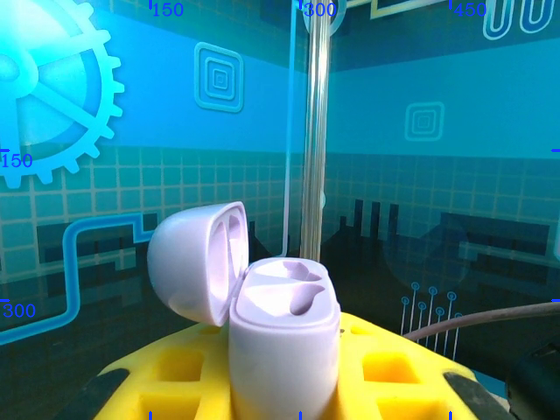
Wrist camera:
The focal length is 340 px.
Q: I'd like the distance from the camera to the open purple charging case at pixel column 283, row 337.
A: About 5.3 cm.
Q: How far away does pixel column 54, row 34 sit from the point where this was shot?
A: It's 44.7 cm away.
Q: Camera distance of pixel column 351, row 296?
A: Approximately 83.9 cm.
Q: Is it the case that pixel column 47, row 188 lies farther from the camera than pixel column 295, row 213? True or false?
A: false
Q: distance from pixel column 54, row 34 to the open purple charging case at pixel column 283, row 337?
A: The distance is about 55.5 cm.
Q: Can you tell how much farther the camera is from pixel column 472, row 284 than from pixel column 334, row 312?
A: 58.9 cm more distance.
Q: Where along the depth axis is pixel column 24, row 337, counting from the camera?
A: It's 45.6 cm away.
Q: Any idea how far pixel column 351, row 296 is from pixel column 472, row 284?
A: It's about 27.9 cm.
